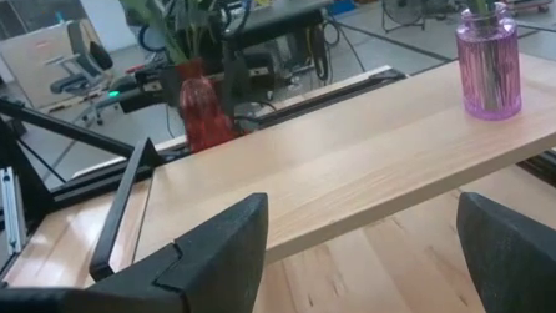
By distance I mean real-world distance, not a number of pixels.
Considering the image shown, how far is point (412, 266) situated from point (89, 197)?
0.634 metres

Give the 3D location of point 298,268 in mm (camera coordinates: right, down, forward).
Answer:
(24, 122, 449)

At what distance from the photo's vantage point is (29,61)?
4.820 metres

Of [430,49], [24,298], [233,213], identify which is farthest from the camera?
[430,49]

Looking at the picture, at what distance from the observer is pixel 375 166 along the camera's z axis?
298mm

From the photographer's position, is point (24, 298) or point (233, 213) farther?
point (233, 213)

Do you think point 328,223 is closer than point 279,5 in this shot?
Yes

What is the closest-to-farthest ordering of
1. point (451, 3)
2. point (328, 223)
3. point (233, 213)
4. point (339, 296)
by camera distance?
point (233, 213) → point (328, 223) → point (339, 296) → point (451, 3)

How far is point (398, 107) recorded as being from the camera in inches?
14.74

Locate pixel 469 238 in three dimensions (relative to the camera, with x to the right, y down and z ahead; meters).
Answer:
(0.047, 0.020, 0.095)

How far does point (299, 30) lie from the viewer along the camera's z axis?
126.9 centimetres

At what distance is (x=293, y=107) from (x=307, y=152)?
525mm

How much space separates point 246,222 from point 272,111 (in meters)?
0.823

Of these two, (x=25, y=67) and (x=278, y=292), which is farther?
(x=25, y=67)

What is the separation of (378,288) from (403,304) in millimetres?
32

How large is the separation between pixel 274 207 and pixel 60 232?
55.8 centimetres

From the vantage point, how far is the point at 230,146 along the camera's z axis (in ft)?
1.373

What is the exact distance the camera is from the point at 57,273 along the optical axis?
60.3cm

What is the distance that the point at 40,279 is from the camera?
604 mm

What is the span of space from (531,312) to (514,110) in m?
0.270

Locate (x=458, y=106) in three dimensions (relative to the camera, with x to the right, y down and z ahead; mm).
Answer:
(158, -44, 338)

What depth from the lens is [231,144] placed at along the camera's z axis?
1.396 ft

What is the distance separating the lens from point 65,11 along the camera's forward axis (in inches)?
191.54
